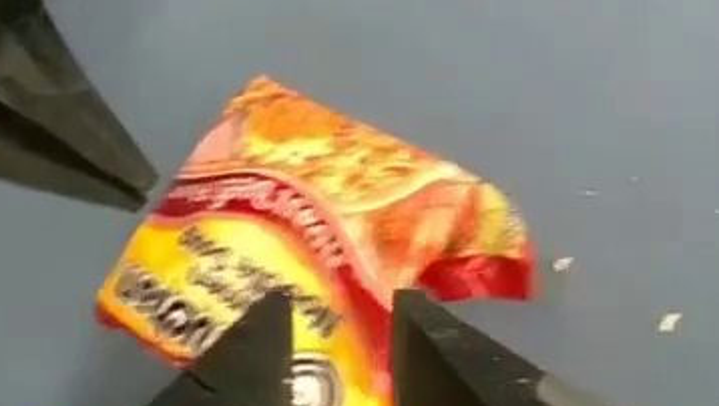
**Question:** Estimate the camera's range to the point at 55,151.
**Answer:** 185 mm

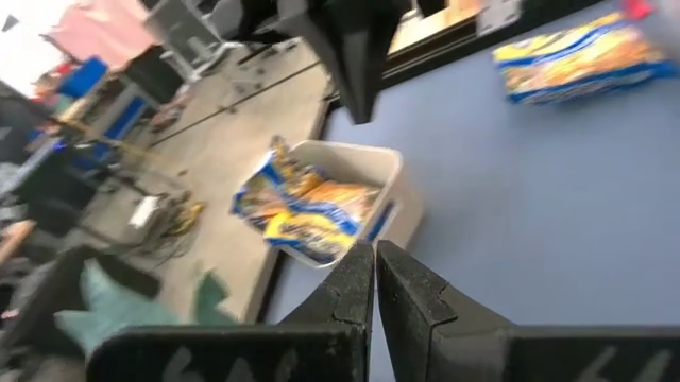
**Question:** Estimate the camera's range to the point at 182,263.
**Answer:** 2440 mm

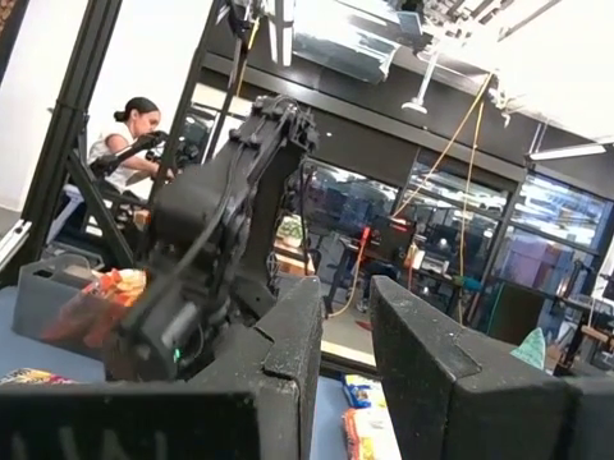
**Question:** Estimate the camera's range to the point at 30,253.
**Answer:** 657 mm

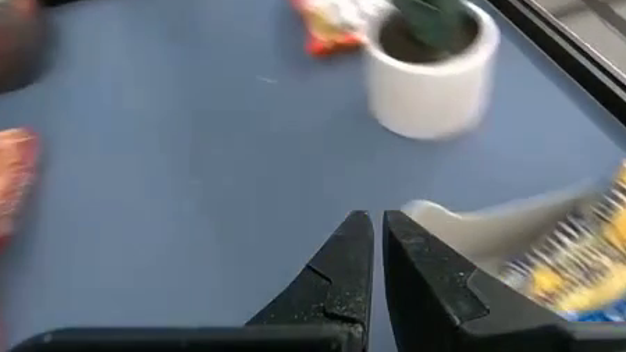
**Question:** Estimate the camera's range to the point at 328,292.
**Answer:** 67 mm

